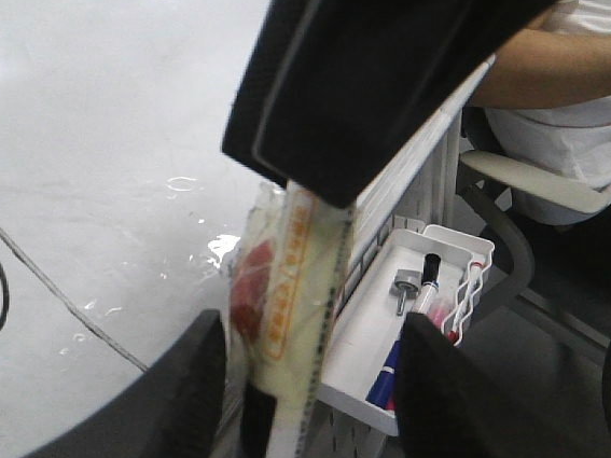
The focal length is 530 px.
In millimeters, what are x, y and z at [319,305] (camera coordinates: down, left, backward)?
(15, -3, -104)

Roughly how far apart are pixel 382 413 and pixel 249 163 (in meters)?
0.321

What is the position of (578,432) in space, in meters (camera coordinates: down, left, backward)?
(0.409, -0.550, -1.103)

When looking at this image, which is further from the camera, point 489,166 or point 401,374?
point 489,166

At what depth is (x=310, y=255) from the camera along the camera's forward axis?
10.2cm

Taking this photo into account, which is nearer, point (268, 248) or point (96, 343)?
point (268, 248)

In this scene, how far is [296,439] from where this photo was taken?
115 mm

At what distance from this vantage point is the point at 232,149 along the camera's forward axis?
13.1 centimetres

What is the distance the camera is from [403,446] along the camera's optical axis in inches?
4.08

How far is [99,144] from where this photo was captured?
0.244 m

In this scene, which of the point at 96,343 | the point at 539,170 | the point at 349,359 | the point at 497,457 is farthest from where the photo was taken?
the point at 539,170

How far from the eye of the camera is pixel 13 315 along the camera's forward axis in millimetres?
203

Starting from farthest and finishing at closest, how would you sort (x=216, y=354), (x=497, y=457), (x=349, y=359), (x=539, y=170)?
(x=539, y=170), (x=349, y=359), (x=216, y=354), (x=497, y=457)

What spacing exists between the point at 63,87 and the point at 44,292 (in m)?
0.096

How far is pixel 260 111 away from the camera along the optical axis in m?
0.114

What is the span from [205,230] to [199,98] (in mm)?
77

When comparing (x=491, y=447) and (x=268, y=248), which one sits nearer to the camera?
(x=491, y=447)

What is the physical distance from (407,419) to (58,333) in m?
0.157

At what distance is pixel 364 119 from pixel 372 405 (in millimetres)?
354

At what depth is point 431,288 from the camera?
498 mm

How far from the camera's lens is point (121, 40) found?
0.895 ft

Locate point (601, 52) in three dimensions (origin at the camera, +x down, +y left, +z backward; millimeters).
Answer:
(-210, -352, -623)

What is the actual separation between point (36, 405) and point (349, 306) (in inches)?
12.73
